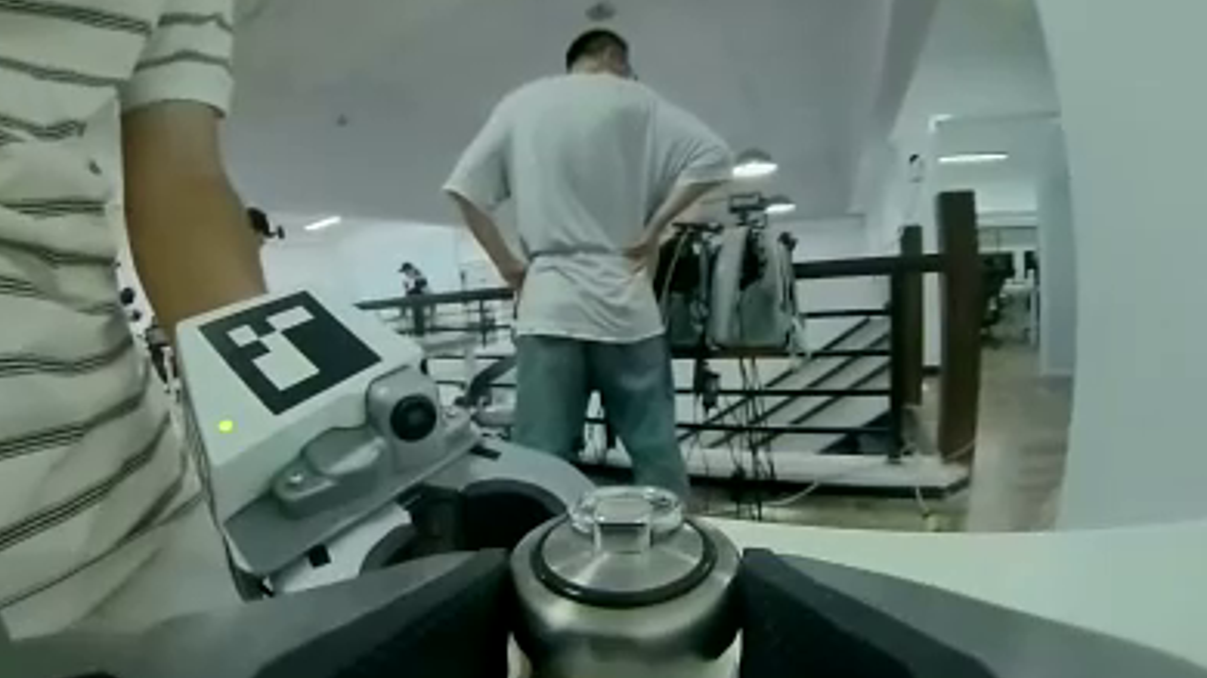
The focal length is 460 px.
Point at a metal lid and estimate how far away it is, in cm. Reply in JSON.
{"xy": [626, 546], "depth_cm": 10.0}
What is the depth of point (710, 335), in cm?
148.5
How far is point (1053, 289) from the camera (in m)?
3.124
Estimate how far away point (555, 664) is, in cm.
9.1
